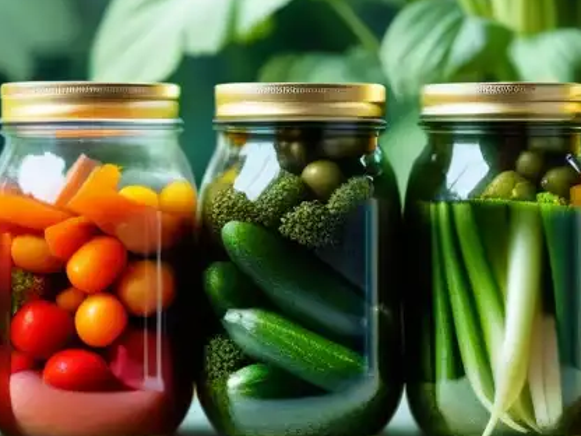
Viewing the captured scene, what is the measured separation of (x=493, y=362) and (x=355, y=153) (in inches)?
5.4

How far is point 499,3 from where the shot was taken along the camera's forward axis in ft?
4.10

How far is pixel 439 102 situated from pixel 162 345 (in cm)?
20

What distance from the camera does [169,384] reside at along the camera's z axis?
0.80m

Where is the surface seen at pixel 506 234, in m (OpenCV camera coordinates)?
(0.11, 0.01, 0.78)

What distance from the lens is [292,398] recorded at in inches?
30.8

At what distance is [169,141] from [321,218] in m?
0.11

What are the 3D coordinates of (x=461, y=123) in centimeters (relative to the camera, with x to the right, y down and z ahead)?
(9, -5, 81)

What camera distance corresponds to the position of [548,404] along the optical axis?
2.56 ft

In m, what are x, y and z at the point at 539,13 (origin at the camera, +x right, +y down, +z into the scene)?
(0.21, -0.18, 1.25)

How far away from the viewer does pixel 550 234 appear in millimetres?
775

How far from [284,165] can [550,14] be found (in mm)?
535

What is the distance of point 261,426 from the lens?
0.79 metres

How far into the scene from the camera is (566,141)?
0.81 meters

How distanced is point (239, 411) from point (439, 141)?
0.19m

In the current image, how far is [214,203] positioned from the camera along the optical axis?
0.80m

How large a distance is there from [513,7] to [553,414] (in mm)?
546

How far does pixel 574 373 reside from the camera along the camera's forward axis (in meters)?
0.78
